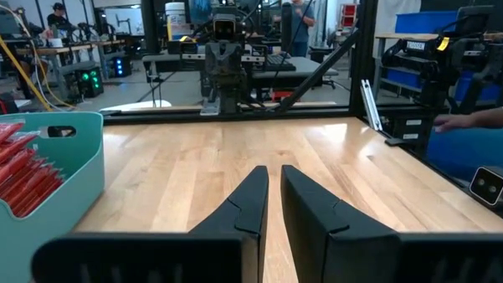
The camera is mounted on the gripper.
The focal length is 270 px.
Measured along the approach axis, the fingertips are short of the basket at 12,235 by 0.099m.
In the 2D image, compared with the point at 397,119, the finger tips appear lower.
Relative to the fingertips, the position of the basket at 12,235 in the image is lower.
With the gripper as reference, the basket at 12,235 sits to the left.
